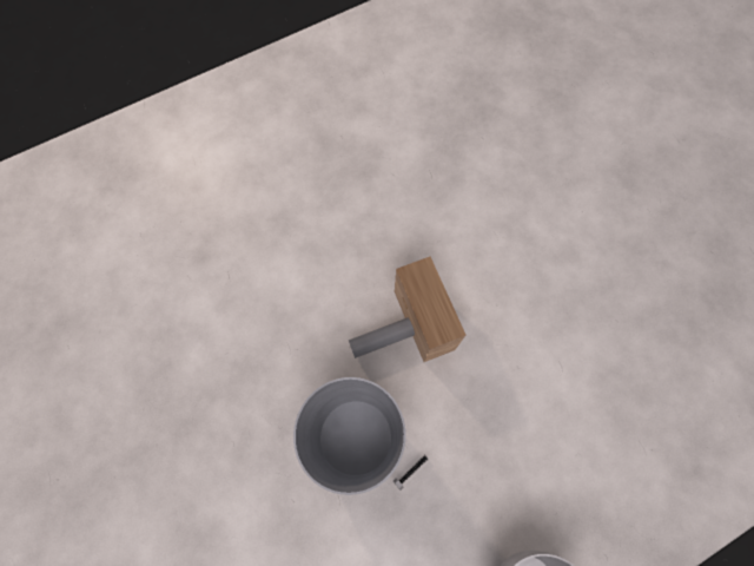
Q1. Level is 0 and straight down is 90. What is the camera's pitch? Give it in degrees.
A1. 71

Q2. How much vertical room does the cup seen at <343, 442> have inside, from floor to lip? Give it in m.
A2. 0.10

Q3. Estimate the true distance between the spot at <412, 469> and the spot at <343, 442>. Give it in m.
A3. 0.07

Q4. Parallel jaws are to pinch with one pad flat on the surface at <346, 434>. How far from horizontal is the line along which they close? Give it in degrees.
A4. 90

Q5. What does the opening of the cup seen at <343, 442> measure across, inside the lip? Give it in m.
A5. 0.08

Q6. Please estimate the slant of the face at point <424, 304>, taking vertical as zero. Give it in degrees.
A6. 90

